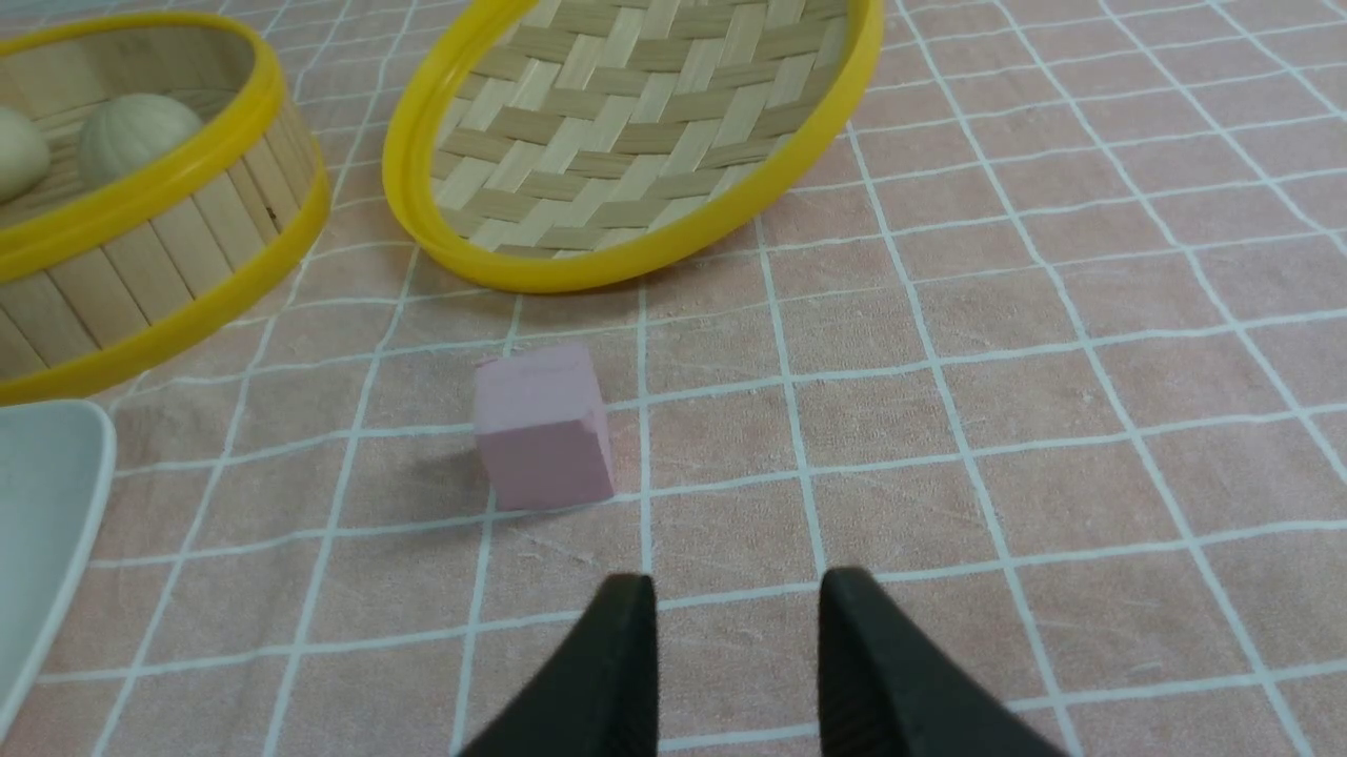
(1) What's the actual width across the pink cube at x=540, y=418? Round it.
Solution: 4 cm
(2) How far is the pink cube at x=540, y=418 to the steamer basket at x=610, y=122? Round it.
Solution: 20 cm
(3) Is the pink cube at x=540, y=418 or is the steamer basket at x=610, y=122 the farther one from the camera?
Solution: the steamer basket
